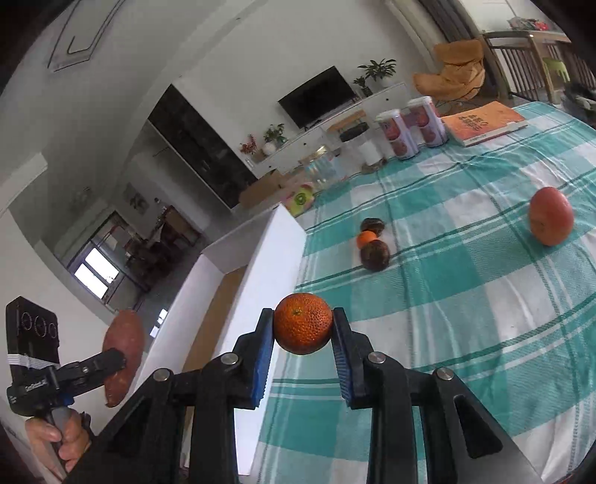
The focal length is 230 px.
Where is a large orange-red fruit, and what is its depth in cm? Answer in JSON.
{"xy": [303, 318], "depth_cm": 11.0}
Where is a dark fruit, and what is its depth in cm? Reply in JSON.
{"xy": [375, 252], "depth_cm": 32.0}
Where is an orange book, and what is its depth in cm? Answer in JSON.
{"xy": [472, 126], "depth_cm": 35.5}
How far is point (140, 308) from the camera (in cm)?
386.4
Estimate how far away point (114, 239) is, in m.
4.062
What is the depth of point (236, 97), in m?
2.462
